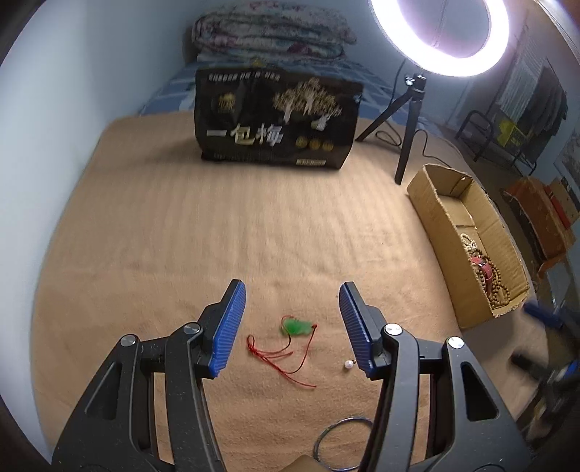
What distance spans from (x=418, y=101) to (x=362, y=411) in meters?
0.450

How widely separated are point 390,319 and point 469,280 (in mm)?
117

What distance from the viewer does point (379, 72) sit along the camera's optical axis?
4.209ft

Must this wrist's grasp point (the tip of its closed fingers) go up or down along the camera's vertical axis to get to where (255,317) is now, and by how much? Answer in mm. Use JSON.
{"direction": "down", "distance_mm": 51}

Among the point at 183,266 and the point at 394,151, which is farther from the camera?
the point at 394,151

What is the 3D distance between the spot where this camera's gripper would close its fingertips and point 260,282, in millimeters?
105

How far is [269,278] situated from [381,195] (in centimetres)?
22.6

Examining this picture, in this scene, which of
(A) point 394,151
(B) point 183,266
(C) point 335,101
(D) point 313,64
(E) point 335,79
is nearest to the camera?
(B) point 183,266

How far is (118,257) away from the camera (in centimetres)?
20.9

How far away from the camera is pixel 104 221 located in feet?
0.757

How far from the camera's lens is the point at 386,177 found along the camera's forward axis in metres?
0.374

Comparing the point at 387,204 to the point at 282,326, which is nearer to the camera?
the point at 282,326

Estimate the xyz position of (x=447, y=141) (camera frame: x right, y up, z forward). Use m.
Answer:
(0.523, 0.292, 0.568)

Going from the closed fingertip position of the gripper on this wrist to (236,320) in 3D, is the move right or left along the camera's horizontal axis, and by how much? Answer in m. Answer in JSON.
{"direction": "left", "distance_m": 0.026}

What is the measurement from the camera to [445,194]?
36.5 centimetres

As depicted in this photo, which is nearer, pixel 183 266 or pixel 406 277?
pixel 183 266

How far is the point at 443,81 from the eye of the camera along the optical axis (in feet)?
4.175

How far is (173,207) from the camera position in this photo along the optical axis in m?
0.265

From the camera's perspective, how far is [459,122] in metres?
1.591

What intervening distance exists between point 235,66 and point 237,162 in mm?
149

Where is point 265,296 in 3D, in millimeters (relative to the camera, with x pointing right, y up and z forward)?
(-26, -68, 221)

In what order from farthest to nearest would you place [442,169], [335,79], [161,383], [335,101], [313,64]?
[313,64], [442,169], [335,101], [335,79], [161,383]

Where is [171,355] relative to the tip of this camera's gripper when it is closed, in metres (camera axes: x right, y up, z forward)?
(-0.040, -0.008, -0.071)

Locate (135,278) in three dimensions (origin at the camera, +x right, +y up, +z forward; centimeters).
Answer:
(-17.3, -5.5, 20.2)

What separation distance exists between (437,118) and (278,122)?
2124 mm

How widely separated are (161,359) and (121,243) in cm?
23.0

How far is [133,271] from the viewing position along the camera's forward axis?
0.673 ft
